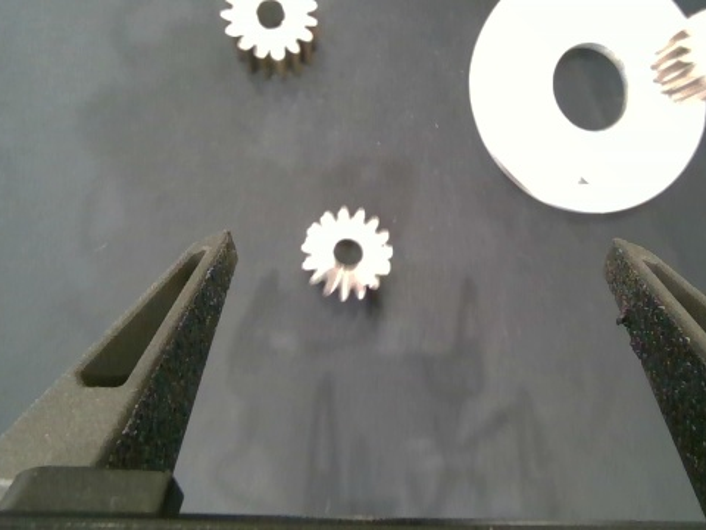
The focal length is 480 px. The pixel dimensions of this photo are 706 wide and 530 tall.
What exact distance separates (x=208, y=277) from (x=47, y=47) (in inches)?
8.07

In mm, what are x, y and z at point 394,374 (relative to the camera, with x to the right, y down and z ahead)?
(23, 59, 254)

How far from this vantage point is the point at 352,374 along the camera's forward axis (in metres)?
0.252

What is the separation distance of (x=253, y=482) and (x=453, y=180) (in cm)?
19.0

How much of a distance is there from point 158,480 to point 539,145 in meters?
0.244

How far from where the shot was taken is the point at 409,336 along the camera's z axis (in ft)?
0.836

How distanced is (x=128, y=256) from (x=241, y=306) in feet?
0.197

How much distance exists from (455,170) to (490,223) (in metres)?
0.035

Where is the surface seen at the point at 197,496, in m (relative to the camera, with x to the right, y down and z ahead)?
(-0.078, 0.118, 0.246)

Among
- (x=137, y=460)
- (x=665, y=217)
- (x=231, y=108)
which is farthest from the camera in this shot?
(x=665, y=217)

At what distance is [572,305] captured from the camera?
0.263 meters

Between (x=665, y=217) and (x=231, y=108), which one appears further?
(x=665, y=217)

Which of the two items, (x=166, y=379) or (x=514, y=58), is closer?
(x=166, y=379)

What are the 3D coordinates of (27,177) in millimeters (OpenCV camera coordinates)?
(-156, -42, 237)

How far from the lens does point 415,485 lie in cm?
25.6

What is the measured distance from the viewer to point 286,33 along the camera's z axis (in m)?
0.222

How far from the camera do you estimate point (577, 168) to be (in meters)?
0.252

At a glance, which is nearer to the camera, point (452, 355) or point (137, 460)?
point (137, 460)

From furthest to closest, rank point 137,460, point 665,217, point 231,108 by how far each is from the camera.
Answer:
1. point 665,217
2. point 231,108
3. point 137,460

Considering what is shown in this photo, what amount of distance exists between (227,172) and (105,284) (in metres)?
0.081

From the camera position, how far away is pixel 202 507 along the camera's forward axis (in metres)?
0.246

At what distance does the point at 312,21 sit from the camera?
8.78 inches

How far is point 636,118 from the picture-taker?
25.6 cm
